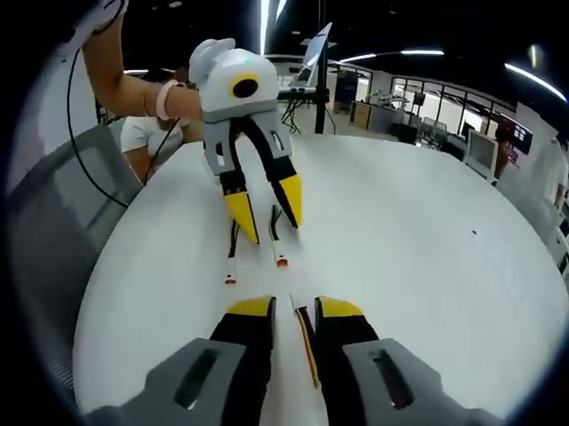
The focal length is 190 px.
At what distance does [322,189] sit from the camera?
289 mm

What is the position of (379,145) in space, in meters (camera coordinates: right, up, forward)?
(0.294, 0.235, 0.541)

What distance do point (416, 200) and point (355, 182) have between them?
0.121 meters

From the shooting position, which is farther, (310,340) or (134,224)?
(134,224)

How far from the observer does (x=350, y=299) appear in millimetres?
146

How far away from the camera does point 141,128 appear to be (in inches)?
19.07

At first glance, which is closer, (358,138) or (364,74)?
(358,138)

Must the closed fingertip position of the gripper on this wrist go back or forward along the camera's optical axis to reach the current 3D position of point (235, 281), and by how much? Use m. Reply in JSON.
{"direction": "forward", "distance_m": 0.029}

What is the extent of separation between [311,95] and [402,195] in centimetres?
41.8

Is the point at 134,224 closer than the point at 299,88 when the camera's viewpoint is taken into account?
Yes

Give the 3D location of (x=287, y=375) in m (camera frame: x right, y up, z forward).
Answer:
(-0.002, -0.111, 0.095)

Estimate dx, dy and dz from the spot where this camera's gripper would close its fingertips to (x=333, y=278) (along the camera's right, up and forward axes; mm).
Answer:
(29, -3, 36)

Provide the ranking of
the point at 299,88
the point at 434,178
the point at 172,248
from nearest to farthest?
the point at 172,248
the point at 434,178
the point at 299,88

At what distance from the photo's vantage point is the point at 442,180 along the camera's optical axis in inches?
14.65

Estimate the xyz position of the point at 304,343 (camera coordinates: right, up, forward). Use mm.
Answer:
(11, -96, 116)

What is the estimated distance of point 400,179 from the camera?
341 millimetres

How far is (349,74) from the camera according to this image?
434.4 centimetres

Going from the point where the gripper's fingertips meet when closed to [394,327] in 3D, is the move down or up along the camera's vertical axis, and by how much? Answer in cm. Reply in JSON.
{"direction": "down", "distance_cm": 3.9}

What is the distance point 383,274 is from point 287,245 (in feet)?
0.343

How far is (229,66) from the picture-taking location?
0.112 m

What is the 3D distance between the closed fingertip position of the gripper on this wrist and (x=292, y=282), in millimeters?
34

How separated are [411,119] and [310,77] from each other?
16.659ft

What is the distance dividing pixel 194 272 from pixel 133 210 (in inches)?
7.41

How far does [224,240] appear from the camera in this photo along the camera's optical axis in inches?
7.71

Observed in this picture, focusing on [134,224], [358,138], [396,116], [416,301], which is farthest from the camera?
[396,116]

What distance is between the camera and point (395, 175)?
357mm

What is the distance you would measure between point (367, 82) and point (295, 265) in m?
6.754
